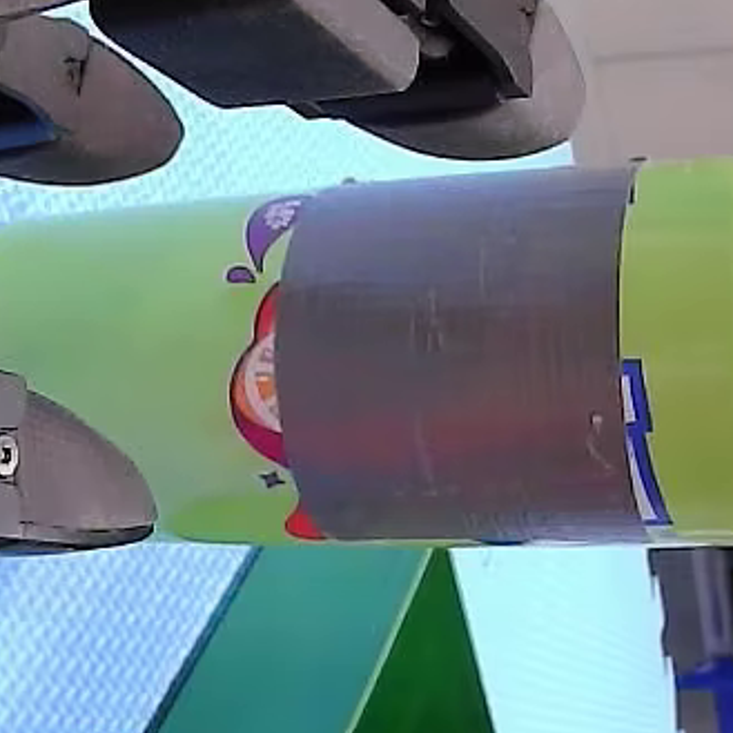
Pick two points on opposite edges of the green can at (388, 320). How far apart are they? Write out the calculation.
Real size ≈ 5.1 cm
Opposite edges: (388, 186), (388, 540)
Size in the image = 540 - 186 = 354 px
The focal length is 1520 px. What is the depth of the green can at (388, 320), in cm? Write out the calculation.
Depth = focal length × real size / size in the image = 1520 × 5.1 / 354 = 21.9 cm
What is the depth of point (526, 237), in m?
0.204
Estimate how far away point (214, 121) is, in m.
0.344
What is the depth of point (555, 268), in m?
0.200
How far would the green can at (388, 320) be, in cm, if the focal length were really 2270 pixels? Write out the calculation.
Depth = focal length × real size / size in the image = 2270 × 5.1 / 354 = 32.7 cm
